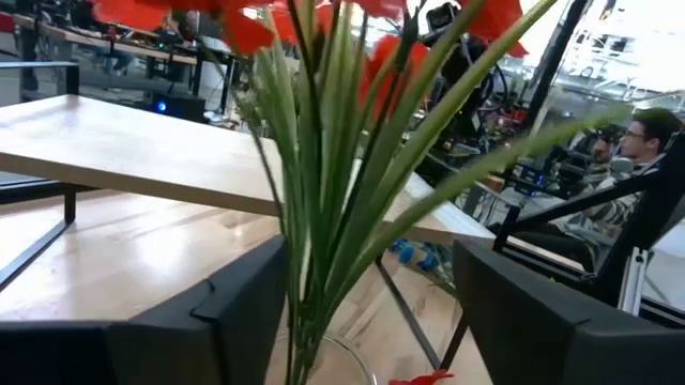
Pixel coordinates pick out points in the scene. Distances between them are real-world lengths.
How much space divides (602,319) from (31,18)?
398.4 cm

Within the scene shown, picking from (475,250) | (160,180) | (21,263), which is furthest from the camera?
(21,263)

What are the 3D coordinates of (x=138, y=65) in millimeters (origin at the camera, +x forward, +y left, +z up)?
(3435, 2062, 1298)

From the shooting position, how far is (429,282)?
50.4 centimetres

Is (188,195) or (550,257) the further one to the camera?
(550,257)

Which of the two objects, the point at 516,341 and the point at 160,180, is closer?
the point at 516,341

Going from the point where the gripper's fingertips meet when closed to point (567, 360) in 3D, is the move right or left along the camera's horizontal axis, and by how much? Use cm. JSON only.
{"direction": "right", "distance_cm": 2.9}

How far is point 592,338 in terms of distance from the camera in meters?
0.056

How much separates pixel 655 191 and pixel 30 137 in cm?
77.1

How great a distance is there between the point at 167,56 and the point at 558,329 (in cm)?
404.2

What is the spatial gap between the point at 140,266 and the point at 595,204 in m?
0.679

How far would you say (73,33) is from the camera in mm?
2738

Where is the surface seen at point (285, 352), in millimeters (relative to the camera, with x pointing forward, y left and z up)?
(311, 53, -141)

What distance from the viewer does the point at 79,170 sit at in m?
0.209

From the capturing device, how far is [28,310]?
278 mm

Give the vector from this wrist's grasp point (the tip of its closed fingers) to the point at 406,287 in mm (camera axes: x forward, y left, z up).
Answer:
(367, -74, -107)

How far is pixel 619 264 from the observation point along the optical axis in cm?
58.1

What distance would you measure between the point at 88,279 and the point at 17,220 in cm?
13.8

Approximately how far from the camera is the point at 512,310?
7.6cm

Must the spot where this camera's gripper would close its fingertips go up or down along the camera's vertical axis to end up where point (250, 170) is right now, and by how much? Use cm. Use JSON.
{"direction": "up", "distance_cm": 4.0}

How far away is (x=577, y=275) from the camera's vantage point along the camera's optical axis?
2.105ft

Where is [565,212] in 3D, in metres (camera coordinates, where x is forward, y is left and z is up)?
(0.603, -0.387, -0.030)

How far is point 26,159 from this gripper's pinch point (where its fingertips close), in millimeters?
222

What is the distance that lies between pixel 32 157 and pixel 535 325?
265 mm

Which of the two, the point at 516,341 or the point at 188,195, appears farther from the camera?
the point at 188,195

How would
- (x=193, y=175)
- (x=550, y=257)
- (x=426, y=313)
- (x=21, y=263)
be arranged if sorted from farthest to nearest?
(x=550, y=257)
(x=426, y=313)
(x=21, y=263)
(x=193, y=175)

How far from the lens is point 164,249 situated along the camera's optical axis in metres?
0.405
